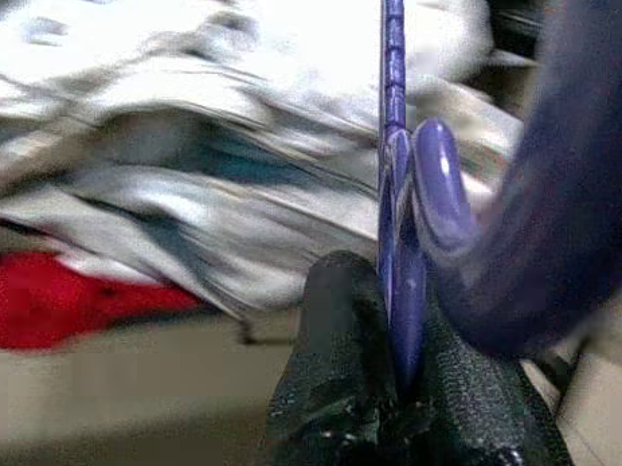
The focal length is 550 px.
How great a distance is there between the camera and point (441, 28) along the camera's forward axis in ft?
1.208

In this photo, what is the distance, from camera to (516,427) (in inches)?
2.30

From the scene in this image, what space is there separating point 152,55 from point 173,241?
130mm

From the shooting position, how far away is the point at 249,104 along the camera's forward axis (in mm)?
361

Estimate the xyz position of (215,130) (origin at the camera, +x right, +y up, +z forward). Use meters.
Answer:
(-0.064, 0.069, 0.376)

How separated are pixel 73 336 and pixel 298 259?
137 millimetres

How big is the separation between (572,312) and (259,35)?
340 mm

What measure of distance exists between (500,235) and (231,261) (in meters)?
0.265

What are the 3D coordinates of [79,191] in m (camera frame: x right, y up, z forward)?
(-0.142, 0.025, 0.346)

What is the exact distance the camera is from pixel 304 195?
408 millimetres

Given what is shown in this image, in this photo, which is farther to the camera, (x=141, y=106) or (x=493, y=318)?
(x=141, y=106)

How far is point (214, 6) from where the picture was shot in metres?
0.373

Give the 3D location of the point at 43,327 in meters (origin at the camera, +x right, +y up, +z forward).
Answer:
(-0.149, -0.053, 0.315)

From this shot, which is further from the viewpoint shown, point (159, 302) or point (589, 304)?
point (159, 302)

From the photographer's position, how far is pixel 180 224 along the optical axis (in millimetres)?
310

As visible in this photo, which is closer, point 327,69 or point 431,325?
point 431,325

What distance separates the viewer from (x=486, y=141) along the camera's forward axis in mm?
418

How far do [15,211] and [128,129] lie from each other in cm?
8.2

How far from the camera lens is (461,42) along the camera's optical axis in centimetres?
36.7

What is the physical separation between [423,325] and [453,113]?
1.140ft

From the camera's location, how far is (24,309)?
0.318 m
